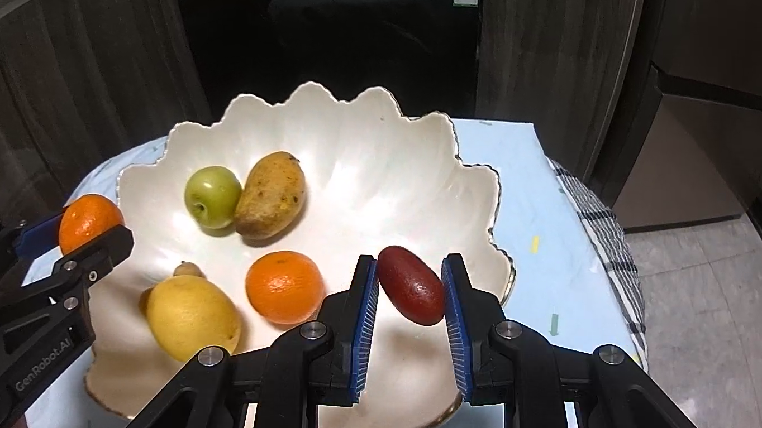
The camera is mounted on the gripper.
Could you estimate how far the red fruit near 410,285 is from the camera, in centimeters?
Depth: 10.4 centimeters.
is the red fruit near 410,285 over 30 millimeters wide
Nope.
